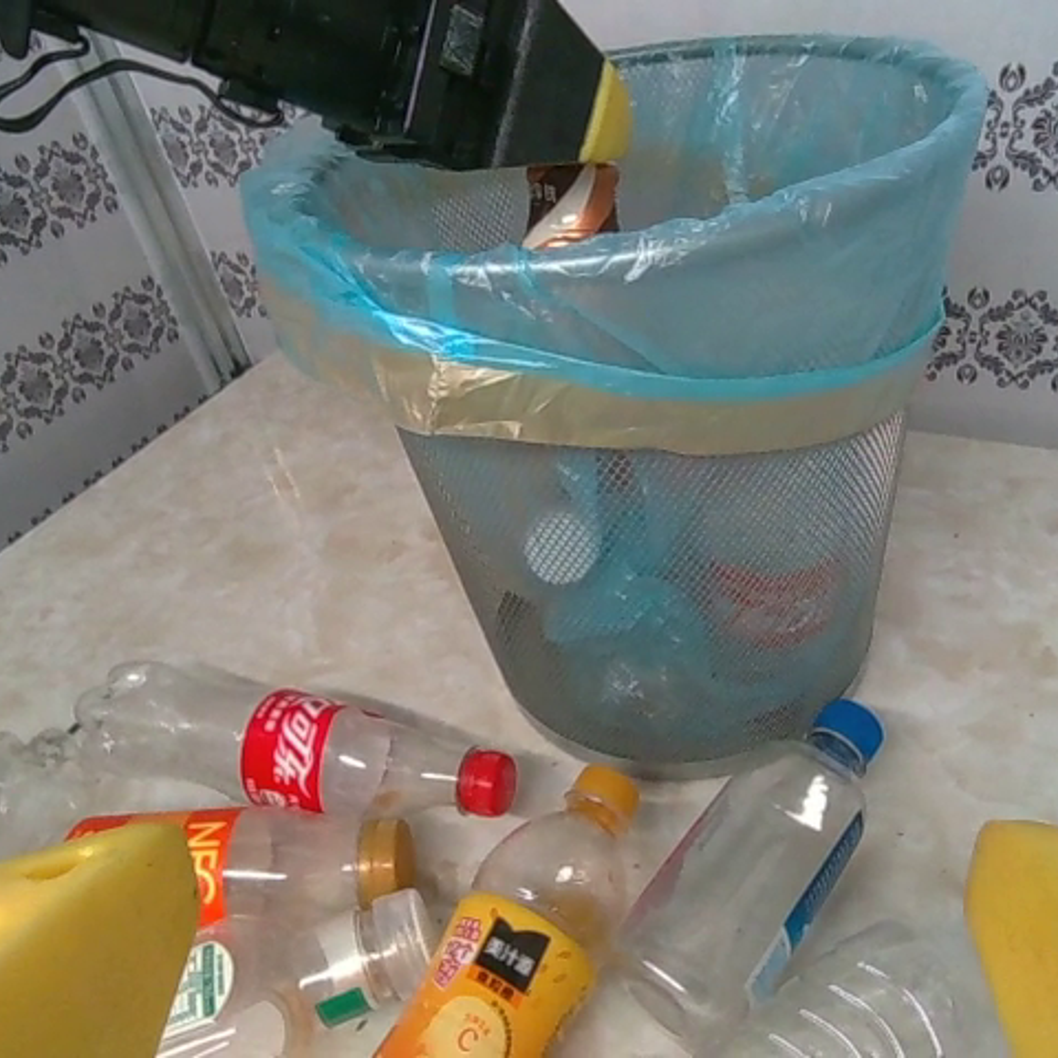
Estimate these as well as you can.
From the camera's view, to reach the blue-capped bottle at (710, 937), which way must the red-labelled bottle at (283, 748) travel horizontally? right
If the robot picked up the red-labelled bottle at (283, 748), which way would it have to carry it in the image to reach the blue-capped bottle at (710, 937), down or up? down
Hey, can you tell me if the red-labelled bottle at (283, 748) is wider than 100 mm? no
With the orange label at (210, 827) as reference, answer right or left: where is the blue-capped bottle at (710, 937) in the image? right
